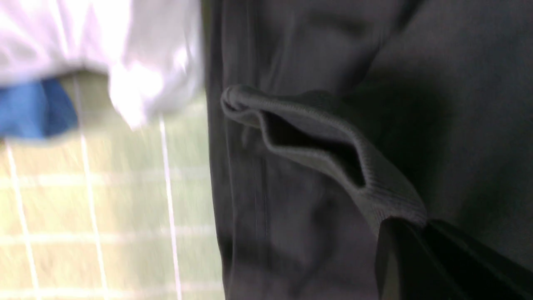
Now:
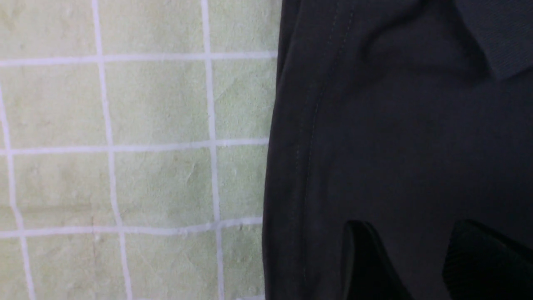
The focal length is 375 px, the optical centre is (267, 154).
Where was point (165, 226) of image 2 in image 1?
out of view
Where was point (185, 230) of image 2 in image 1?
out of view
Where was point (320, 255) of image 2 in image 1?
out of view
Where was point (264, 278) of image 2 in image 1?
out of view
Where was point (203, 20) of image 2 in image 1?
[176, 267]
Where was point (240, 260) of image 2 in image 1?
out of view
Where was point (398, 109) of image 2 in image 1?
out of view
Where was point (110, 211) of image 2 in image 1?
out of view
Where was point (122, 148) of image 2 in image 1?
out of view
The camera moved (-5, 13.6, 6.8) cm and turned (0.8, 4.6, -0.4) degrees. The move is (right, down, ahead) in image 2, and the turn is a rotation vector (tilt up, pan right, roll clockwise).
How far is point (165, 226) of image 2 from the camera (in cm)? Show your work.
Match in image 1: out of view, so can't triangulate
Depth by eye ≈ 18.5 cm
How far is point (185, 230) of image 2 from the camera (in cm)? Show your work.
Match in image 1: out of view, so can't triangulate
Depth by eye ≈ 18.6 cm
